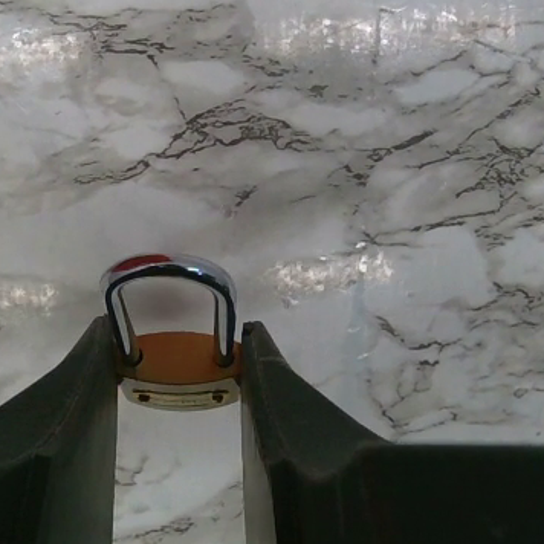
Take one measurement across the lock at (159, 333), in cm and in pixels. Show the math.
Physical size ~ 2.8 cm
Endpoints: (113, 337), (234, 327)
Apparent size = sqrt((234 - 113)**2 + (337 - 327)**2) = 121 px
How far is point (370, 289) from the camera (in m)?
0.189
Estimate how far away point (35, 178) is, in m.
0.168
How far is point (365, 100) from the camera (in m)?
0.171
